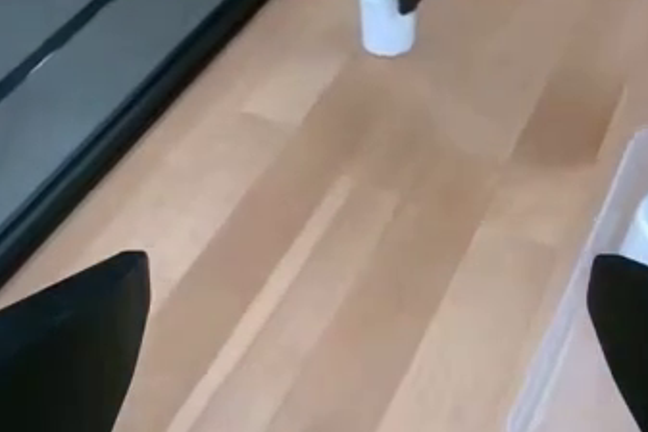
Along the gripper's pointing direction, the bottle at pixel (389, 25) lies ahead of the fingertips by 37 centimetres.
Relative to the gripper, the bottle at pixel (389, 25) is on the right.
